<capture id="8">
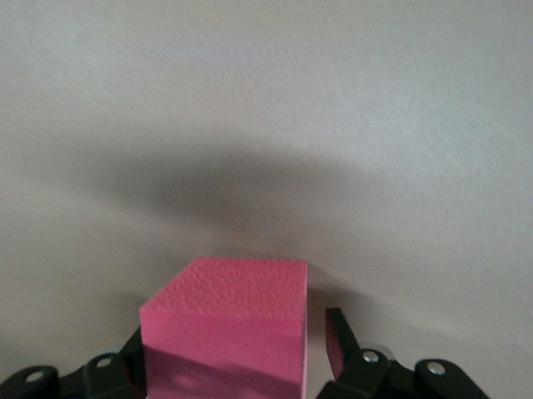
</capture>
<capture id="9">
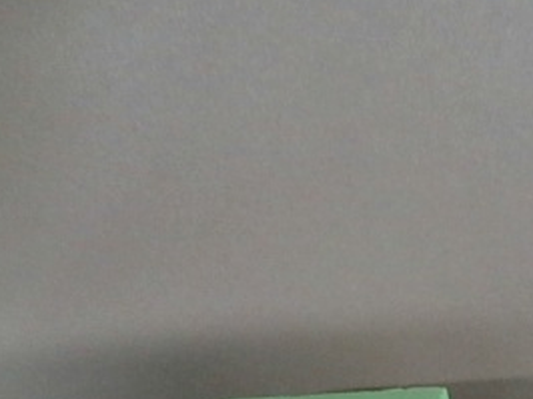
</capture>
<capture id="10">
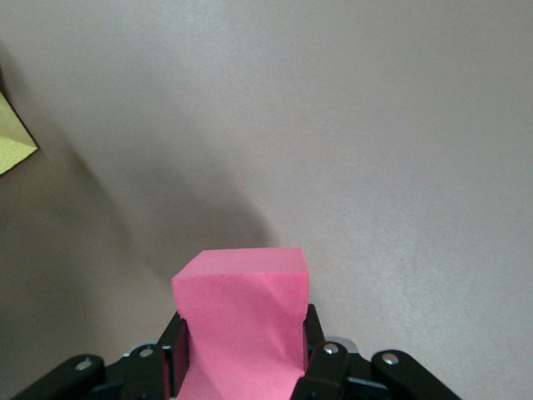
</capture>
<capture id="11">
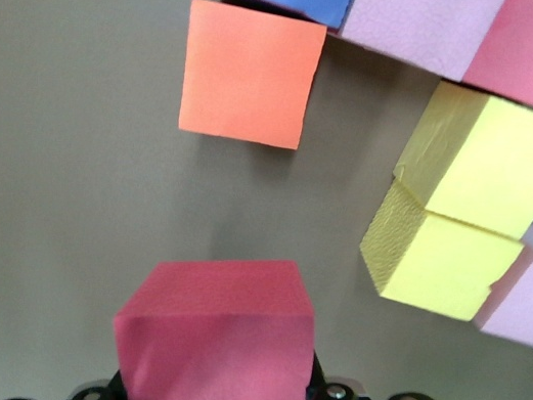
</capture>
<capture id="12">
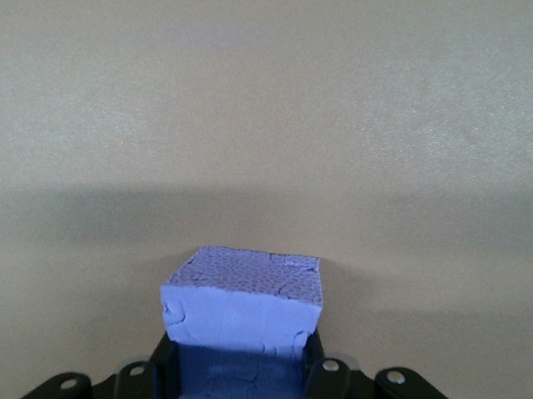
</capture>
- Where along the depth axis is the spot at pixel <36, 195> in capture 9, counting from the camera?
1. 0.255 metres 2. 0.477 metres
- 1
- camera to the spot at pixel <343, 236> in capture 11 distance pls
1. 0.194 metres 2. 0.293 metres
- 2
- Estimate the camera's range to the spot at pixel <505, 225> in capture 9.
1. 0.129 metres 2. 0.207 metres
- 2
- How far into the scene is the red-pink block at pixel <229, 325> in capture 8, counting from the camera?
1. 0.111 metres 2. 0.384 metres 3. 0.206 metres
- 1
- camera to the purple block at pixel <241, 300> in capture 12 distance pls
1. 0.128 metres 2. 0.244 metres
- 1
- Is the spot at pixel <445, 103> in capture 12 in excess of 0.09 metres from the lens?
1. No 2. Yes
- 2
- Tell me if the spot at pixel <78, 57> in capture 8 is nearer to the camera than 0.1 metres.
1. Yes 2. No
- 2
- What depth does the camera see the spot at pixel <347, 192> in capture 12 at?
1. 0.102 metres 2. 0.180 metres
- 2
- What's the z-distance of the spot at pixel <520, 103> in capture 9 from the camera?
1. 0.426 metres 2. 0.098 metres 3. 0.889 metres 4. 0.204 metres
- 4
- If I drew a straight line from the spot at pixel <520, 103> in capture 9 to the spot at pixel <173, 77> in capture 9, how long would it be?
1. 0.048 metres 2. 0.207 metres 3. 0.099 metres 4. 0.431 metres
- 3
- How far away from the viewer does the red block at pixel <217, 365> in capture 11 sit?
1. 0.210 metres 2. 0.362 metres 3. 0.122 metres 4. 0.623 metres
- 3
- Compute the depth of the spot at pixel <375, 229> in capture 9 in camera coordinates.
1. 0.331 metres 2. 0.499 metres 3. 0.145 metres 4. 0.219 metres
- 4
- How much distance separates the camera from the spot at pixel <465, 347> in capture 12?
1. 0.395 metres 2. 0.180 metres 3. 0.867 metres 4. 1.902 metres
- 2
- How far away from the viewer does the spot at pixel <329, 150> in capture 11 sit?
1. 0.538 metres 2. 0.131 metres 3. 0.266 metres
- 3
